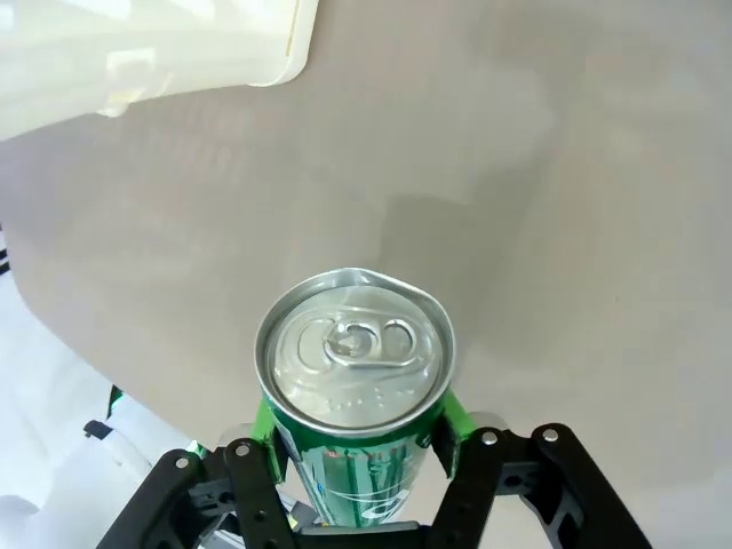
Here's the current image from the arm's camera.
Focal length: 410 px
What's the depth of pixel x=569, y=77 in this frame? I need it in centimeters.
The camera is 13.0 centimeters from pixel x=569, y=77.
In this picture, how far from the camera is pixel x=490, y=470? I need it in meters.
About 0.091 meters.
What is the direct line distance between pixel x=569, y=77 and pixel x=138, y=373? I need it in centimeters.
Approximately 40.8 centimeters.
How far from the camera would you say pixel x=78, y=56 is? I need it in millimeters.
Roughly 69 millimeters from the viewpoint.
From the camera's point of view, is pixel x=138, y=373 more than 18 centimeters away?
Yes
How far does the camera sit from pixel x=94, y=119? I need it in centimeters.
Somewhere near 22.8 centimeters.
